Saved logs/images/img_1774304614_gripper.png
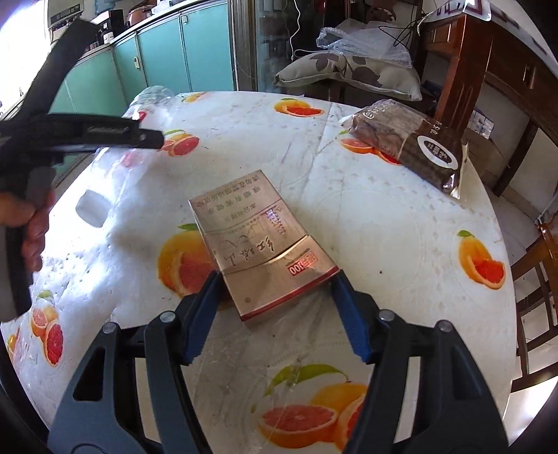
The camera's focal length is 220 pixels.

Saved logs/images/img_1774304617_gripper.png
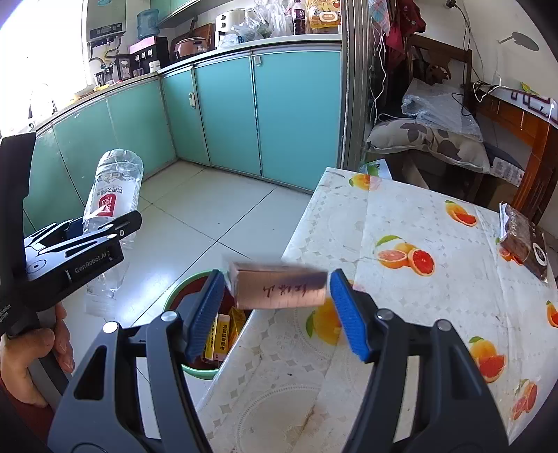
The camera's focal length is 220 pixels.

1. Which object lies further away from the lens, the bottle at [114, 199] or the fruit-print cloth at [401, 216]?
the fruit-print cloth
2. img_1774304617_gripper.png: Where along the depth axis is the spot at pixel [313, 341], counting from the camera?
16.1 cm
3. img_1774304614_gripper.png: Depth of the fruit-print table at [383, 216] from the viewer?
15.5 cm
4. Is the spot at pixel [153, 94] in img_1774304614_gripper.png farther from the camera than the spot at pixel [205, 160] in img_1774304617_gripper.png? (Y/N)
N
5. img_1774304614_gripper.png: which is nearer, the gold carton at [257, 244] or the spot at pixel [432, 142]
the gold carton at [257, 244]
